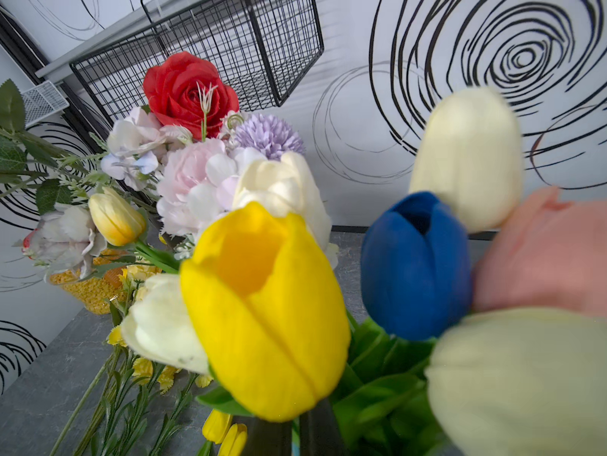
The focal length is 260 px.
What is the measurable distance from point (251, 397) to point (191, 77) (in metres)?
0.233

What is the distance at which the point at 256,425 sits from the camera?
6.3 cm

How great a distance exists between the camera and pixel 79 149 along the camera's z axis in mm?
648

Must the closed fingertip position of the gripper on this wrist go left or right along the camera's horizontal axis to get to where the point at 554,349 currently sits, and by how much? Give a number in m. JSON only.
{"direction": "right", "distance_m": 0.043}

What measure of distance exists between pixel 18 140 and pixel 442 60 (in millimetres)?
496

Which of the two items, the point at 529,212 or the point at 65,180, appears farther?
the point at 65,180

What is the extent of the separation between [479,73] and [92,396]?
2.476 ft

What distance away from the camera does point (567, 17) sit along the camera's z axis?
0.275 m

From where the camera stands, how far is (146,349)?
85 millimetres

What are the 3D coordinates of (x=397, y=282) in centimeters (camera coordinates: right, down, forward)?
(2.6, 1.4, 7.2)

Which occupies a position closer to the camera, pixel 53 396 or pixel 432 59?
pixel 432 59

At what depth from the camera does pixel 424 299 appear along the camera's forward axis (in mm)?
69

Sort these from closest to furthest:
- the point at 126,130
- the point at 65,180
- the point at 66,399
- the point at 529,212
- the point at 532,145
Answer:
1. the point at 529,212
2. the point at 126,130
3. the point at 65,180
4. the point at 532,145
5. the point at 66,399

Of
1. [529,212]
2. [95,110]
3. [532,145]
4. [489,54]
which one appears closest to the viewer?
[529,212]

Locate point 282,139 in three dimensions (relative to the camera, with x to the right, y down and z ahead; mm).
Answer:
(-16, -61, 187)

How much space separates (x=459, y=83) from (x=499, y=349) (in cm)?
39.2

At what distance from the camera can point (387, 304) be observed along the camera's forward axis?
76mm

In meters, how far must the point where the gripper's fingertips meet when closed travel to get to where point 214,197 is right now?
0.094

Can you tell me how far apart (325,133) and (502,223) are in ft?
1.345

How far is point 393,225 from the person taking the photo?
0.072m

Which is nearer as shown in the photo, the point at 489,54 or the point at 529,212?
the point at 529,212

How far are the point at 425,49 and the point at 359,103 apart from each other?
0.104 m

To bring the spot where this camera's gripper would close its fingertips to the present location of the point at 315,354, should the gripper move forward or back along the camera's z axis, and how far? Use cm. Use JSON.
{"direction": "back", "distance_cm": 3.0}

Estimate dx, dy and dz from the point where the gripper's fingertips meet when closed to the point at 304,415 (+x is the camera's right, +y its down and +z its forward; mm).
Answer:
(3, -7, -33)

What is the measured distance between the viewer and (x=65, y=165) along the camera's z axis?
228 mm

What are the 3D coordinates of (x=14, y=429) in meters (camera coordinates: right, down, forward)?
(-0.510, 0.332, 0.429)

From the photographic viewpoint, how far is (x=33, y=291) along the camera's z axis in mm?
580
